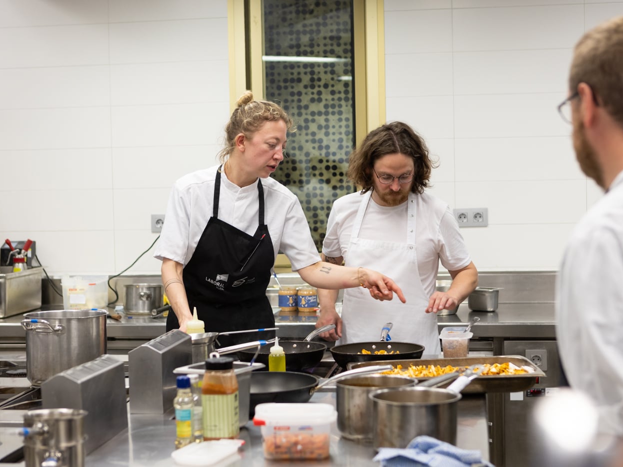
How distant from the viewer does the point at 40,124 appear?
3.96 meters

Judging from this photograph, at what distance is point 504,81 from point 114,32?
223 cm

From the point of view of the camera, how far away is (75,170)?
395cm

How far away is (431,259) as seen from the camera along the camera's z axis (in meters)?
2.61

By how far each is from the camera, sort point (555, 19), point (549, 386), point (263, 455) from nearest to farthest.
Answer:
point (263, 455)
point (549, 386)
point (555, 19)

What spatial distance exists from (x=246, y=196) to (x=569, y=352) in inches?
68.1

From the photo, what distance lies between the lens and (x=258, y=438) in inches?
58.3

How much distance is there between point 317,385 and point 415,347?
46 cm

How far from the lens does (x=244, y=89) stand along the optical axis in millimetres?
3832

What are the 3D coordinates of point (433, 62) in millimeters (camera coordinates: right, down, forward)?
(676, -949, 3734)

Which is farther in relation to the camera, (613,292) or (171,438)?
(171,438)

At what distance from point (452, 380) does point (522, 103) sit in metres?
2.45

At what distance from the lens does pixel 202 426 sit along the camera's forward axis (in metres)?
1.43

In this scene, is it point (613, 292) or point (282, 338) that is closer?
point (613, 292)

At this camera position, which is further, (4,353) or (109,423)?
(4,353)

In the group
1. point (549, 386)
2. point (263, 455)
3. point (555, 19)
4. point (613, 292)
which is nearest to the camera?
point (613, 292)

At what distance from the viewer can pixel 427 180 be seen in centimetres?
268

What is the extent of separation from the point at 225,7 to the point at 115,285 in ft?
5.58

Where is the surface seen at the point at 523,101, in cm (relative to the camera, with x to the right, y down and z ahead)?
(117, -73, 371)

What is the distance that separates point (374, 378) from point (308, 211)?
2490mm

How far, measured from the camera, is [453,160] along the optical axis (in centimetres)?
375

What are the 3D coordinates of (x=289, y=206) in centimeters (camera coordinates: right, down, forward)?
(-9, -11, 268)

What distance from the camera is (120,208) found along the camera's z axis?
3926 mm
